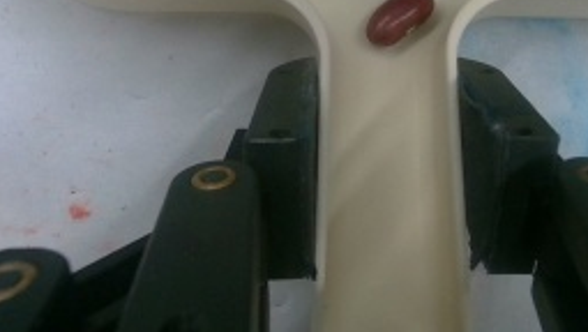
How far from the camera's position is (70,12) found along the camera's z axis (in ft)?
0.390

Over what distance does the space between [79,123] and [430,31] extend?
3.16 inches

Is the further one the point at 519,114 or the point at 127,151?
the point at 127,151

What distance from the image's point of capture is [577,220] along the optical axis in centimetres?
6.1

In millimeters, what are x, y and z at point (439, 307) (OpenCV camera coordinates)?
(29, 28, 99)

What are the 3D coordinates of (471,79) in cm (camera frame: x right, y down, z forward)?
(3.2, -1.6, 8.8)

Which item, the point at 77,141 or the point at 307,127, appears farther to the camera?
the point at 77,141

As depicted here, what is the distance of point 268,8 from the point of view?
4.07 inches

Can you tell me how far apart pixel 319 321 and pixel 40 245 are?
0.064 m

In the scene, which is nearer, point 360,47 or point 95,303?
point 95,303

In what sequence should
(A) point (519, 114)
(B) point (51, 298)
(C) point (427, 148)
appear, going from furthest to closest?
1. (C) point (427, 148)
2. (A) point (519, 114)
3. (B) point (51, 298)

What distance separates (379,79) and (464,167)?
0.028 metres

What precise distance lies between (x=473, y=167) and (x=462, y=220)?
0.039 feet

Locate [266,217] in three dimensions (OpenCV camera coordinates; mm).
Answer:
(-4, 8, 76)

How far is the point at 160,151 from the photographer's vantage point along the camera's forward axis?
0.116 m

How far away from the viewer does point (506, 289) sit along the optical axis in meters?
0.107

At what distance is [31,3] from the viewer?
0.394ft

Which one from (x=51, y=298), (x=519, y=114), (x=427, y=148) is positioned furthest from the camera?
(x=427, y=148)

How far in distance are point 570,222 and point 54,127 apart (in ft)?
0.350

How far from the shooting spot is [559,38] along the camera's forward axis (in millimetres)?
109

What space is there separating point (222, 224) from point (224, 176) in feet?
0.036

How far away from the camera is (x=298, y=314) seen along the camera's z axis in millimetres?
104

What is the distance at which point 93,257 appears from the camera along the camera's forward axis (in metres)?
0.116
